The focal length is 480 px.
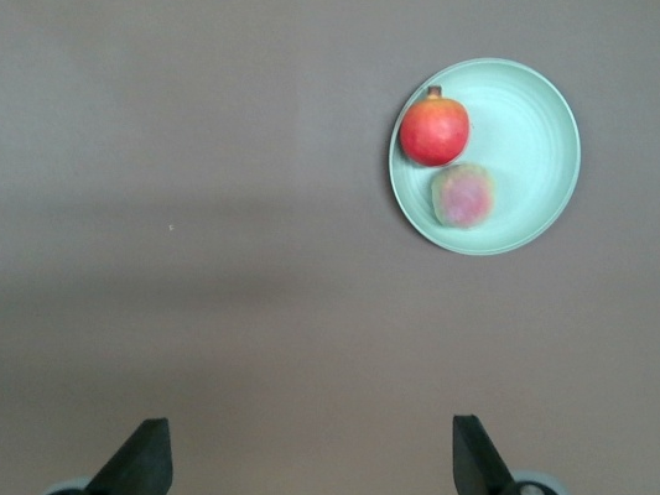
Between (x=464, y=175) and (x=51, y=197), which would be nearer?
(x=464, y=175)

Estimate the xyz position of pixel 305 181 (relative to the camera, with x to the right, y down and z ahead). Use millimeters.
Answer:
(-30, -81, 590)

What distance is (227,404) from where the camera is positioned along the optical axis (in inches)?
25.52

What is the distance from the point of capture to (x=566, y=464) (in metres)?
0.658

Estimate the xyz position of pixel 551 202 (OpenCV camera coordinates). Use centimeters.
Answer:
(27.3, -5.6, 57.9)

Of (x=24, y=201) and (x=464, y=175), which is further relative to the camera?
(x=24, y=201)

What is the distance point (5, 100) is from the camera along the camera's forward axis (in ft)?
1.896

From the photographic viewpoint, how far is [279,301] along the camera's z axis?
62.0cm

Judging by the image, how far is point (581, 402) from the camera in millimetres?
639

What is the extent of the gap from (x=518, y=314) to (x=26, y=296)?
0.637 m

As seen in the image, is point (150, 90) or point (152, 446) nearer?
point (152, 446)

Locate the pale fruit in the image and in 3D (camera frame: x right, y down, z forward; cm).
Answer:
(463, 196), at (15.1, -5.8, 53.7)

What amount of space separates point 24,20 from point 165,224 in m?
0.280

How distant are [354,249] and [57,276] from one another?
0.381 metres

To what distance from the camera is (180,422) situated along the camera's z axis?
0.655 metres

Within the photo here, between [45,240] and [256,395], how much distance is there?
1.097ft

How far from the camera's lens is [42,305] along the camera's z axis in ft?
2.049

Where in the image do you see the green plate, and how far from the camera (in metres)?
(531, 137), 0.572 metres

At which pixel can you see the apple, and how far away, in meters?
(434, 130), 0.528 meters

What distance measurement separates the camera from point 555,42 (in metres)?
0.555
